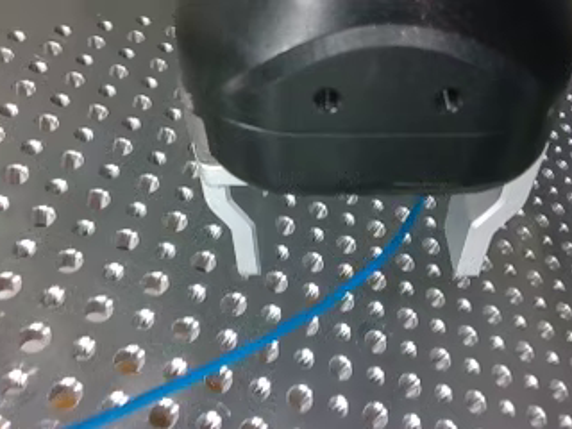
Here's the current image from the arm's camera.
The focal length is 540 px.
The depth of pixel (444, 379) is 20.5 cm.
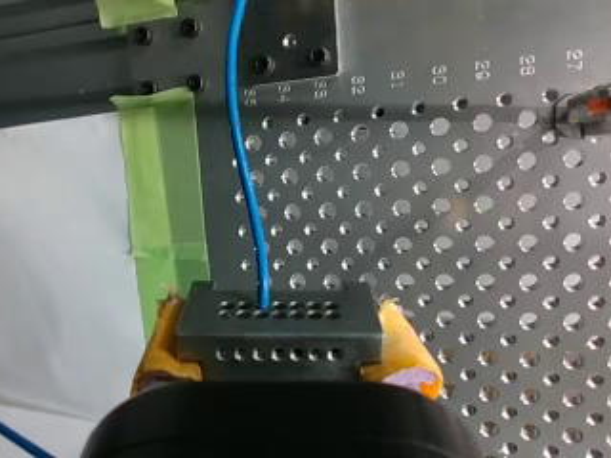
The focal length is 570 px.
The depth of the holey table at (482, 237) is 30.0 cm.
